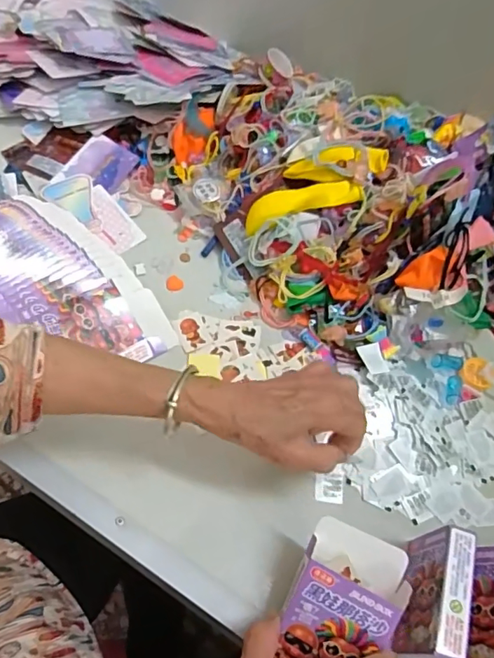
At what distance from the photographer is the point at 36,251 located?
1.546ft

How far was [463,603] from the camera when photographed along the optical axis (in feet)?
1.070

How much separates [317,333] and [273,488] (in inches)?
6.50

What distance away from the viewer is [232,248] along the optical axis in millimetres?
553

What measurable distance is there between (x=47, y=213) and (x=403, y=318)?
1.183 feet

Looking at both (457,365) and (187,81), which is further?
(187,81)

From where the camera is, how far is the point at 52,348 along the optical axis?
12.84 inches

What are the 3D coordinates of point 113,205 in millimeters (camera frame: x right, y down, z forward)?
(-153, -133, 573)

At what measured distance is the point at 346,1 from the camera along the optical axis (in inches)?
24.67

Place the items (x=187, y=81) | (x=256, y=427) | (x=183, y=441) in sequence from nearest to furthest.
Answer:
(x=256, y=427) → (x=183, y=441) → (x=187, y=81)

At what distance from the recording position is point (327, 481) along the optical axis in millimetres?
429

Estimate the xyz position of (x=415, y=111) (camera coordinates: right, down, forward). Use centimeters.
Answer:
(18.6, -23.8, 64.9)

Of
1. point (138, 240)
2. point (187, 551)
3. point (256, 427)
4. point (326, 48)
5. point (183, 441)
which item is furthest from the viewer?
point (326, 48)

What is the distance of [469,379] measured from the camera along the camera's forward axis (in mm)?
509

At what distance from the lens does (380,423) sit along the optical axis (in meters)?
0.458

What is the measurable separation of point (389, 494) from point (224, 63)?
1.769 ft

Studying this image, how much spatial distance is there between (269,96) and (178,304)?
274 mm

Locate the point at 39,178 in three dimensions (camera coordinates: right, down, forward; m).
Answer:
(-0.241, -0.167, 0.580)

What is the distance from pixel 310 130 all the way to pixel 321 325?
21.1 cm

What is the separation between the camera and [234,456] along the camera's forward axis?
0.430 metres

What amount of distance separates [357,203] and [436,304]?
0.127 metres

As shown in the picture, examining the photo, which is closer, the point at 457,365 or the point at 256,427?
the point at 256,427

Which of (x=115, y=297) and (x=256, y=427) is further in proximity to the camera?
(x=115, y=297)
